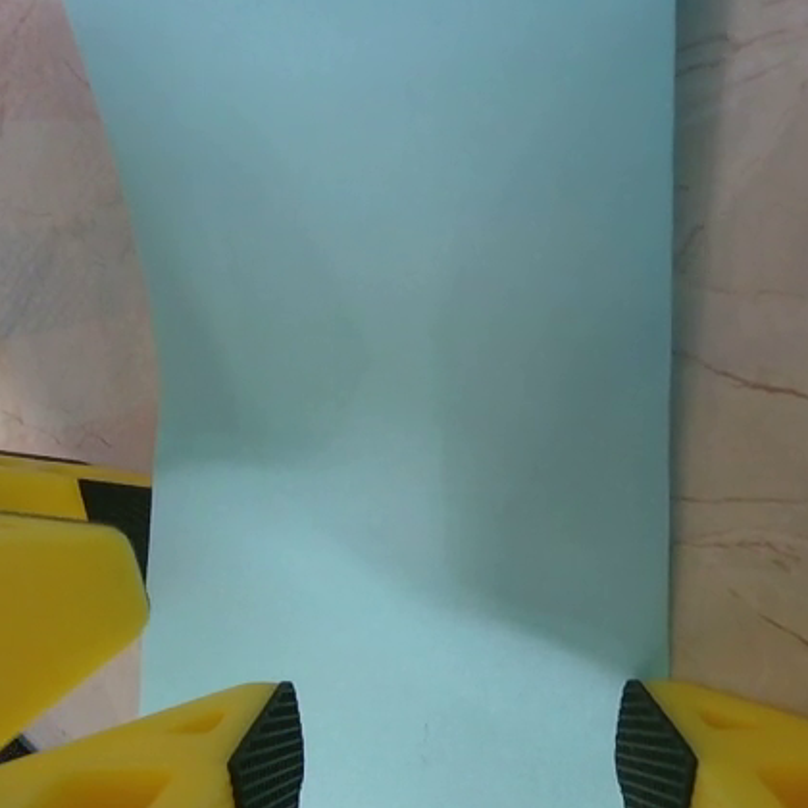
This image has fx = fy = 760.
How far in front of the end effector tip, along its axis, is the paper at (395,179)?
2.7 cm
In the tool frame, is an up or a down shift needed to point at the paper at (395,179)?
up
